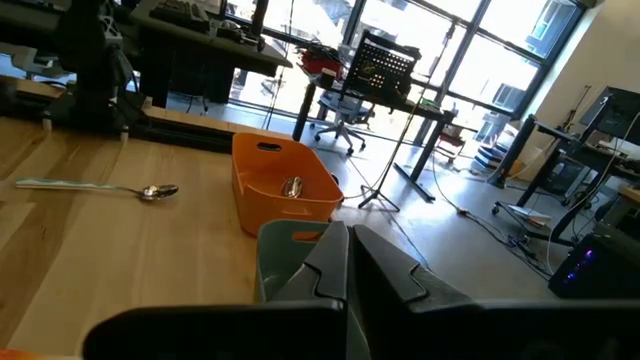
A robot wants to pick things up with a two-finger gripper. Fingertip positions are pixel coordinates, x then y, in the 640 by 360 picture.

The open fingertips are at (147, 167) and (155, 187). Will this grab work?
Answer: No

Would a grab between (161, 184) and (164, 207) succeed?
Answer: Yes

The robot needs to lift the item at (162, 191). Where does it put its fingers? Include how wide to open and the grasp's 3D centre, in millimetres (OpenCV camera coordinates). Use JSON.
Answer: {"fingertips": [[127, 193], [188, 197]], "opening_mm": 77, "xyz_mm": [-236, 21, 455]}

